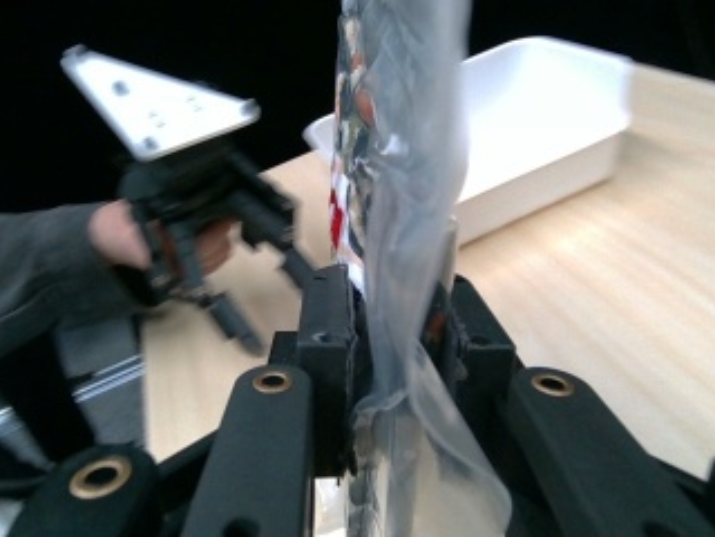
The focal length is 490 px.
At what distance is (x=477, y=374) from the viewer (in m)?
0.081

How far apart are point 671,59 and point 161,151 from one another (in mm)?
1601

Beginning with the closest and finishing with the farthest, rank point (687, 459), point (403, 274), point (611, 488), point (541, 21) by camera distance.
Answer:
1. point (611, 488)
2. point (403, 274)
3. point (687, 459)
4. point (541, 21)

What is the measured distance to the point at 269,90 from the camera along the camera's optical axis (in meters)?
0.978

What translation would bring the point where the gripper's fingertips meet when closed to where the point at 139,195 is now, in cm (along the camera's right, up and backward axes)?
(-13.1, 5.1, -16.4)

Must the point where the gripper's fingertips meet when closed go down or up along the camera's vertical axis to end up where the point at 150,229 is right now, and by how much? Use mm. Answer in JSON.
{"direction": "up", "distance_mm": 31}

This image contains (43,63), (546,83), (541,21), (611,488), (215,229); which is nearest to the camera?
(611,488)

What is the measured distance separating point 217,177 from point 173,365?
0.164 metres

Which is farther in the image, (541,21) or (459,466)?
(541,21)

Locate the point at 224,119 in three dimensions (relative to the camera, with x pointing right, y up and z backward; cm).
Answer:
(-7.5, 8.4, -27.0)

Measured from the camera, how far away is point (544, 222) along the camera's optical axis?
15.20 inches

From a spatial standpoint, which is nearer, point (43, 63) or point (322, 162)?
point (322, 162)

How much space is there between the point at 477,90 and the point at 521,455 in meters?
0.466

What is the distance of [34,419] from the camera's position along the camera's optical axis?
1.729 ft

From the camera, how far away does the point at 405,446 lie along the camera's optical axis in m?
0.079

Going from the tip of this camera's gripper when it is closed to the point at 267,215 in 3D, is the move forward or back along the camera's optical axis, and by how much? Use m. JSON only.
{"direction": "forward", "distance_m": 0.180}

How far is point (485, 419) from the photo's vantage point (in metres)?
0.083

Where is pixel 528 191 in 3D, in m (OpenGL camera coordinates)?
(0.131, 0.059, -0.380)

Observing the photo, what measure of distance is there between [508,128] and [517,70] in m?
0.056

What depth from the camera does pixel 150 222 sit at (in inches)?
10.76

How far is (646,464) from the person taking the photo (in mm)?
60

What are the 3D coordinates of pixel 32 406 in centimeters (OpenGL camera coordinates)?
(-36.3, -15.3, -51.9)

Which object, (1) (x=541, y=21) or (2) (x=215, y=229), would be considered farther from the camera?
(1) (x=541, y=21)

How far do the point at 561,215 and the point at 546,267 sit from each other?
59 mm

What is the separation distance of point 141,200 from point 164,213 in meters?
0.016

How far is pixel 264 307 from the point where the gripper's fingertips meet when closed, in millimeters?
296

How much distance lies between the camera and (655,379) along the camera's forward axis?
0.271m
